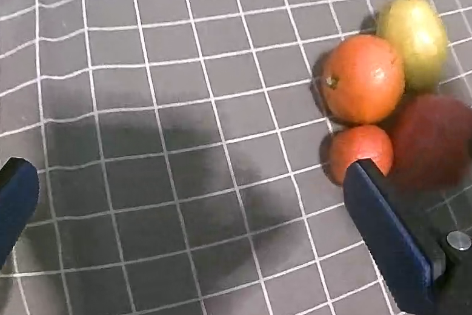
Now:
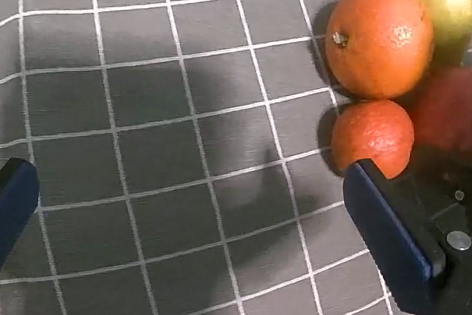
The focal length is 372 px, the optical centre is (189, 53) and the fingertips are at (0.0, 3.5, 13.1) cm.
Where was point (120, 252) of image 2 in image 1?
[170, 243]
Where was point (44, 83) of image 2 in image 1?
[111, 119]
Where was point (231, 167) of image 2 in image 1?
[253, 178]
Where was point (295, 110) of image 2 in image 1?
[300, 135]
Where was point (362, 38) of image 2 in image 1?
[347, 80]
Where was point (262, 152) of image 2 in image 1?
[275, 168]
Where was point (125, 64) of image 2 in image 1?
[171, 104]
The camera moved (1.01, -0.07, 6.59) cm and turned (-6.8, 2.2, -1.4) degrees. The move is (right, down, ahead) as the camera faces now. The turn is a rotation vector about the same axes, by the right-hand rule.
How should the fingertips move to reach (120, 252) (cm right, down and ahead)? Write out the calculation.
Same point in image 1: (170, 243)
Lens distortion: significant, but it mostly cancels in the depth
With the camera's turn undone = (170, 243) rotated by (6.8, -2.2, 1.4) degrees = (153, 190)
Disparity in y = 190 - 252 = -62 px
Pixels from centre = 190 - 53 = 137 px
Depth = (focal length * move down - pixels from centre * move ahead) / disparity = (372 * (-0.07) - 137 * 6.59) / (-62) = (-26.04 - 902.83) / (-62) = -928.87 / (-62) = 15.0 cm
Right of the camera: about -3.1 cm
Down from the camera: about 9.0 cm
Offset = (right, down, depth) - fingertips = (-3.1, 9.0, 15.0) - (0.0, 3.5, 13.1) = (-3.1, 5.5, 1.9) cm
Would the fingertips close on that exact spot? no
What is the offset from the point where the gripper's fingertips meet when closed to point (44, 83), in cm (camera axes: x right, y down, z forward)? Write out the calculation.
Same point in image 1: (111, 119)
Lens distortion: too large to triangulate
Estimated depth: about 17.1 cm
Right of the camera: about -7.0 cm
Down from the camera: about 1.5 cm
Offset = (right, down, depth) - fingertips = (-7.0, 1.5, 17.1) - (0.0, 3.5, 13.1) = (-7.0, -2.0, 4.0) cm
Would the fingertips close on that exact spot? no
